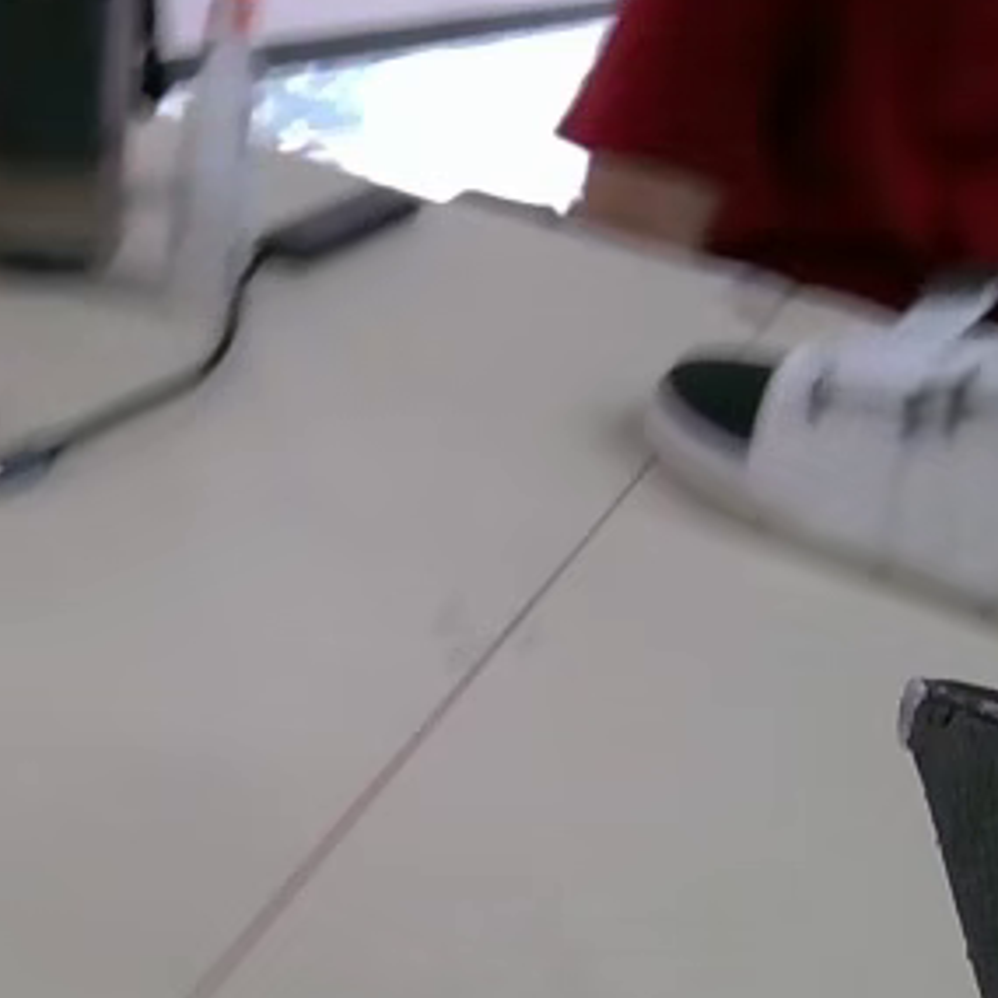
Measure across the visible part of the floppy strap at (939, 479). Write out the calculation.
True span ≈ 7.6 cm
Edge pixels: (906, 568), (997, 329)
Span in pixels = √((997 − 906)² + (568 − 329)²) = 256 px
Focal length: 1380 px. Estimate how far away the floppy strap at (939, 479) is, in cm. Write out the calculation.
Depth = focal length × true span / span in pixels = 1380 × 7.6 / 256 = 41.0 cm
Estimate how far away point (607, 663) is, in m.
0.367
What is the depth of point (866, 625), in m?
0.400
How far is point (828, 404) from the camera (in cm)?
42.2
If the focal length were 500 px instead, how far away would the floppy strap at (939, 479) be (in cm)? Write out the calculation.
Depth = focal length × true span / span in pixels = 500 × 7.6 / 256 = 14.8 cm
